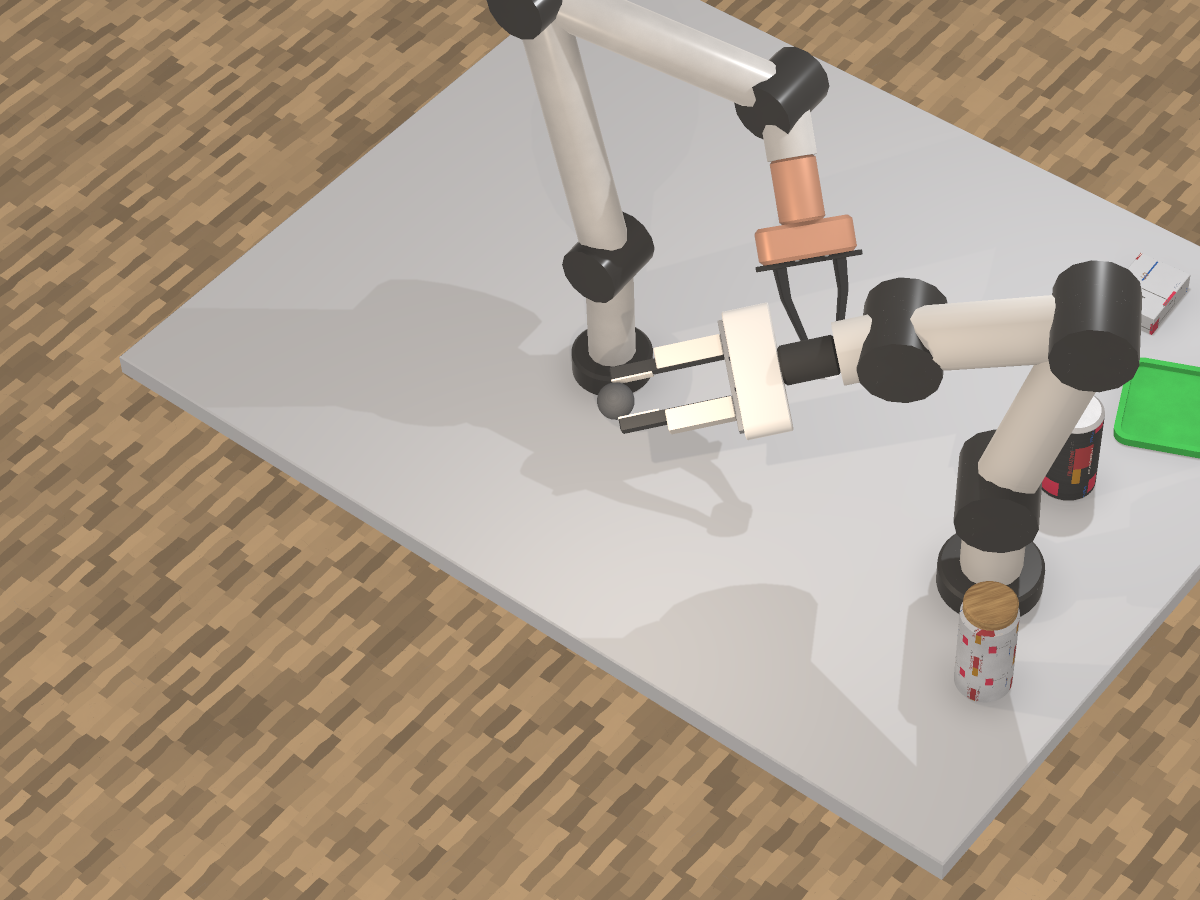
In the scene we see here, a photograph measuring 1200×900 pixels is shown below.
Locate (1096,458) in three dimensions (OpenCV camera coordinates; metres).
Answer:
(0.553, 0.009, 3.474)

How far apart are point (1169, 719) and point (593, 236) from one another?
4.078ft

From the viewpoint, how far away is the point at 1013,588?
3.386 m

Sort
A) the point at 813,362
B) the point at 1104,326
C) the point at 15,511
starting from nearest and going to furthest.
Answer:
the point at 1104,326 < the point at 813,362 < the point at 15,511

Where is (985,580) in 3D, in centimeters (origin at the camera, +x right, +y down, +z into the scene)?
(41.7, 14.1, 338.1)

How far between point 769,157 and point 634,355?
1.143ft

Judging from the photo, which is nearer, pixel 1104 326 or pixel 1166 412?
pixel 1104 326

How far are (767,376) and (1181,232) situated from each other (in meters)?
1.764

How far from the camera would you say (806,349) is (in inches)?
128.39

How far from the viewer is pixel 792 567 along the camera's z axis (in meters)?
3.460

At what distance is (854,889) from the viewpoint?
13.342 ft

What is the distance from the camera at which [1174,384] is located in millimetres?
3622

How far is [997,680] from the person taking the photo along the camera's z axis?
129.75 inches

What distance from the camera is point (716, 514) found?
3514 millimetres

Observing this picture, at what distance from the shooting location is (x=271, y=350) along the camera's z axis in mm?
3704

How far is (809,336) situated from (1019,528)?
50.0 centimetres

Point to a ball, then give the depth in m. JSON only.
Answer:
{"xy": [615, 400], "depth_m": 3.281}

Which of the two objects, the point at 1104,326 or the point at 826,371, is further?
the point at 826,371
